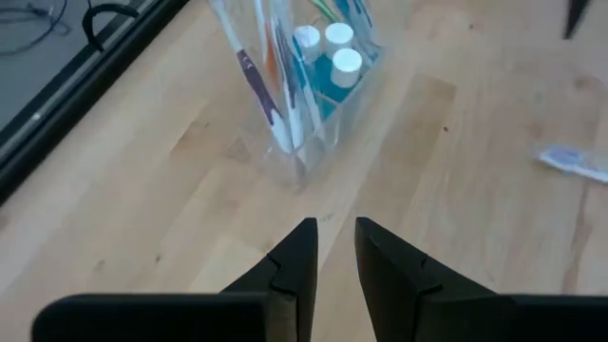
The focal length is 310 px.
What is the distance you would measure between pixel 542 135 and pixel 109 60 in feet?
1.52

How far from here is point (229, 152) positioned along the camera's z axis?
308 mm

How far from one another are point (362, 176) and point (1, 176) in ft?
1.13

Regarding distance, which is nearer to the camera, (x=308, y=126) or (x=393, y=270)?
(x=393, y=270)

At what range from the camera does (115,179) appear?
0.30m

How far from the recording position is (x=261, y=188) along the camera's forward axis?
0.963 ft

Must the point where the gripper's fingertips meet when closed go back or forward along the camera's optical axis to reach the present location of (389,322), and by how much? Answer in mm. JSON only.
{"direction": "back", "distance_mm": 35}

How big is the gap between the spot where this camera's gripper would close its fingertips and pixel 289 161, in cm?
16.4

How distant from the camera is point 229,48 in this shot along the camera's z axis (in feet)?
1.17

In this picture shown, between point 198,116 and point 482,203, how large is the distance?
294mm

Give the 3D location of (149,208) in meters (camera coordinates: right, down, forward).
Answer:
(-0.148, 0.032, 0.288)

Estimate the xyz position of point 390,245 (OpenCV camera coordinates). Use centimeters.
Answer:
(2.2, 1.9, 8.1)

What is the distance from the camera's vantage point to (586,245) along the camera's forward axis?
265 mm

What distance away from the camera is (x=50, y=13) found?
156.6 cm

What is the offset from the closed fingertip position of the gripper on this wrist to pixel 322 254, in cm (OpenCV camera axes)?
(0.4, 5.1, 15.9)

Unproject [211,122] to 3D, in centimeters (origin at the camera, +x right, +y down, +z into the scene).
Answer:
(-10.0, -5.5, 32.2)

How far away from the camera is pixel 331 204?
28.6 centimetres

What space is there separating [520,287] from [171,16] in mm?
466

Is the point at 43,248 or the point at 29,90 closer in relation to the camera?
the point at 43,248

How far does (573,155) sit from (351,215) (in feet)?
0.73

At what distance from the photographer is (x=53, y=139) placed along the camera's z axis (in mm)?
311

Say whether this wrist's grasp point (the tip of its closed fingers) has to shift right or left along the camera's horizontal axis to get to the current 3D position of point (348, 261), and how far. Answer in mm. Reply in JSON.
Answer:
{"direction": "right", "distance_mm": 26}

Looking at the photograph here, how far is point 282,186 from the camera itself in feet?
0.96

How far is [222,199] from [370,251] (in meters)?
0.23

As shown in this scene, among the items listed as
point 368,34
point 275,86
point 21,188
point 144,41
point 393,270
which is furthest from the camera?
point 144,41

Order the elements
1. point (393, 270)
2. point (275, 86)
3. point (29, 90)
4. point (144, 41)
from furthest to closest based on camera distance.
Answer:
point (29, 90), point (144, 41), point (275, 86), point (393, 270)

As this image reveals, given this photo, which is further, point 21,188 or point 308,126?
point 21,188
